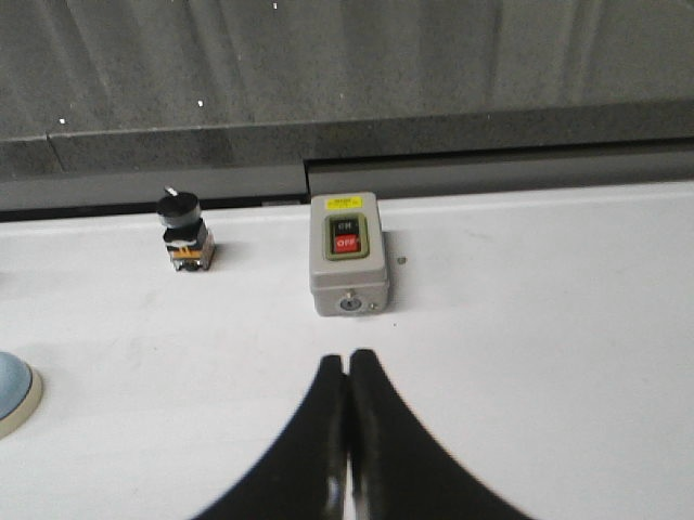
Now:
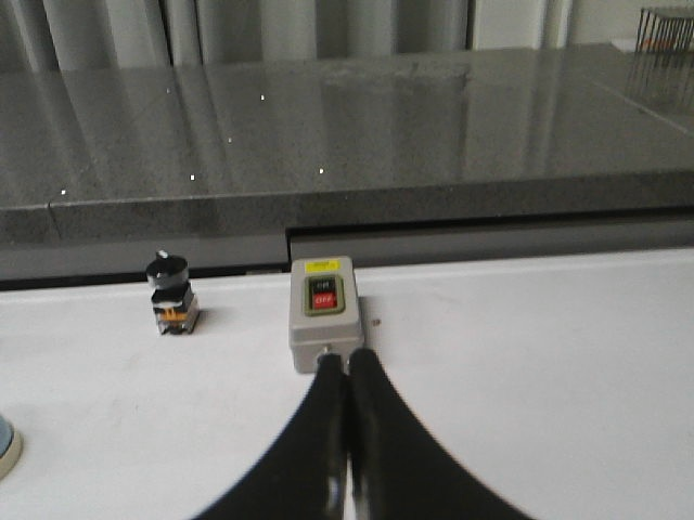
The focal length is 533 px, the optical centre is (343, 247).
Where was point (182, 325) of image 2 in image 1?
[198, 262]
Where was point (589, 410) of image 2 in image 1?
[632, 363]
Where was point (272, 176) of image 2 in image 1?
[288, 100]
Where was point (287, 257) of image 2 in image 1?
[306, 188]
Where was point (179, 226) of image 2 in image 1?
[189, 157]
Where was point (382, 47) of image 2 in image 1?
out of view
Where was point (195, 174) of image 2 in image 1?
[203, 100]
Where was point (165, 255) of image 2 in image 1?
[174, 193]
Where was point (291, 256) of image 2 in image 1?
[309, 187]
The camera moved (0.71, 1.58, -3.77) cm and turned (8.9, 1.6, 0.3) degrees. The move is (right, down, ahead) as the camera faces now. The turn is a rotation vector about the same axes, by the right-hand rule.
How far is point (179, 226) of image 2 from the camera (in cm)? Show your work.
Same point in image 1: (189, 157)
Lens distortion: small
Without the rotation = (189, 157) rotated by (-8.9, -1.6, -0.3) degrees = (175, 241)
Parallax in y = 241 - 226 = 15 px
Pixels from centre = 241 - 247 = -6 px
Depth = (focal length × move down - pixels from centre × move ahead) / parallax = (533 × 1.58 - (-6) × (-3.77)) / 15 = (842.14 - 22.62) / 15 = 819.52 / 15 = 54.6 cm
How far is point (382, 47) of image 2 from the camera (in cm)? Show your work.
Same point in image 1: out of view, so can't triangulate
Depth by eye ≈ 107.4 cm
